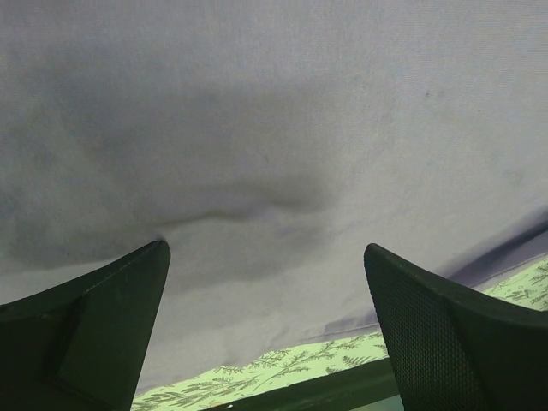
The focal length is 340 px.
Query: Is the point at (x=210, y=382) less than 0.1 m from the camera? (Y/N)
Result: N
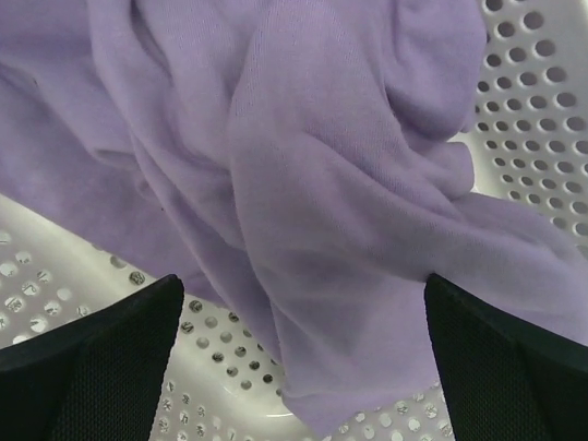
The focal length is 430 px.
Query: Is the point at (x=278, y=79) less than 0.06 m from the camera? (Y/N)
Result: N
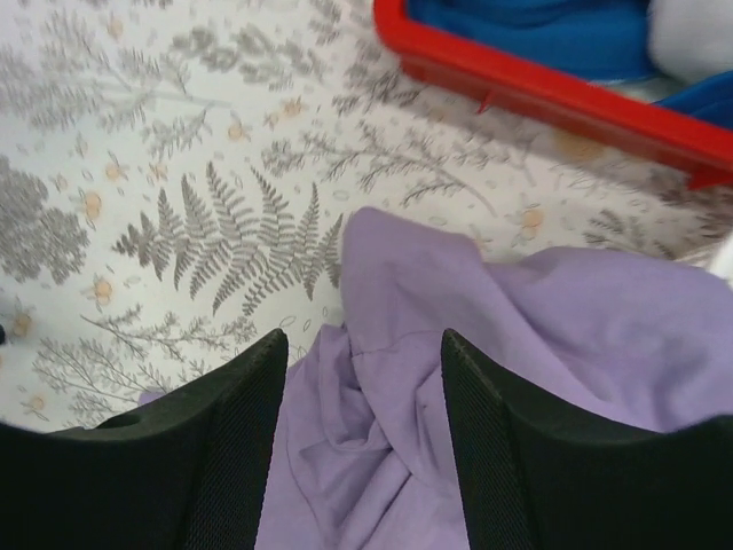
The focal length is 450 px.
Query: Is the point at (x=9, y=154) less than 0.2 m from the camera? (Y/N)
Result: N
